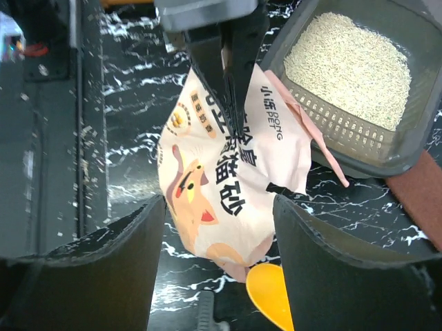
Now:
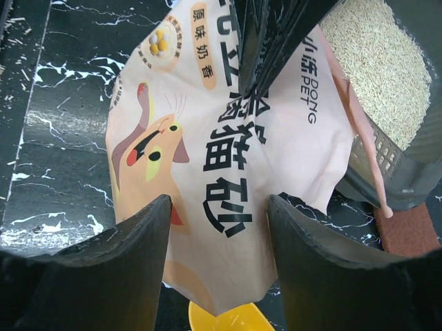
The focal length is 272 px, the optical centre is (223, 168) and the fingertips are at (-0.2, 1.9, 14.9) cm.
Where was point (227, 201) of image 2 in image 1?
[231, 196]
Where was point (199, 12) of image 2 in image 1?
[194, 96]
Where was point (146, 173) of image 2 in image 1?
[188, 198]
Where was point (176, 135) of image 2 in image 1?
[200, 170]
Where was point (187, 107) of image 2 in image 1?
[204, 152]
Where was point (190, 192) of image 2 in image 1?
[213, 199]
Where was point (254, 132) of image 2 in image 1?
[239, 157]
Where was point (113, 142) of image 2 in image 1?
[165, 187]
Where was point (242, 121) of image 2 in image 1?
[232, 152]
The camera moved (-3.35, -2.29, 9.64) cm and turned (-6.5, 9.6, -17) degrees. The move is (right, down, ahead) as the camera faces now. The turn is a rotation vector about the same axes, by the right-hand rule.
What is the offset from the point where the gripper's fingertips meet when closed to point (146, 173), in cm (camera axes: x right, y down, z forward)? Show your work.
Same point in image 1: (188, 198)
Lens distortion: small
Without the rotation = (188, 198) rotated by (6.5, -9.6, 17) degrees = (138, 149)
Disparity in y = 149 - 173 = -24 px
Pixels from centre = 149 - 168 = -19 px
Depth = (focal length * move down - pixels from centre * move ahead) / disparity = (272 * (-2.29) - (-19) * 9.64) / (-24) = (-622.88 - (-183.16)) / (-24) = -439.72 / (-24) = 18.3 cm
Right of the camera = (x - centre x) * depth / focal length = (146 - 223) * 18.3 / 272 = -5.2 cm
Down from the camera = (y - centre y) * depth / focal length = (173 - 168) * 18.3 / 272 = 0.3 cm
Offset = (right, down, depth) - fingertips = (-5.2, 0.3, 18.3) - (-0.2, 1.9, 14.9) = (-5.0, -1.6, 3.4) cm
Is that point where the fingertips would close? no
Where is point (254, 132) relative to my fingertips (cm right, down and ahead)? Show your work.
Same point in image 1: (239, 157)
Lens distortion: small
Without the rotation = (239, 157) rotated by (6.5, -9.6, 17) degrees = (201, 125)
Disparity in x = 201 - 254 = -53 px
Pixels from centre = 201 - 223 = -22 px
Depth = (focal length * move right - pixels from centre * move ahead) / disparity = (272 * (-3.35) - (-22) * 9.64) / (-53) = (-911.2 - (-212.08)) / (-53) = -699.12 / (-53) = 13.2 cm
Right of the camera = (x - centre x) * depth / focal length = (254 - 223) * 13.2 / 272 = 1.5 cm
Down from the camera = (y - centre y) * depth / focal length = (132 - 168) * 13.2 / 272 = -1.7 cm
Offset = (right, down, depth) - fingertips = (1.5, -1.7, 13.2) - (-0.2, 1.9, 14.9) = (1.7, -3.6, -1.7) cm
Is that point where the fingertips would close? no
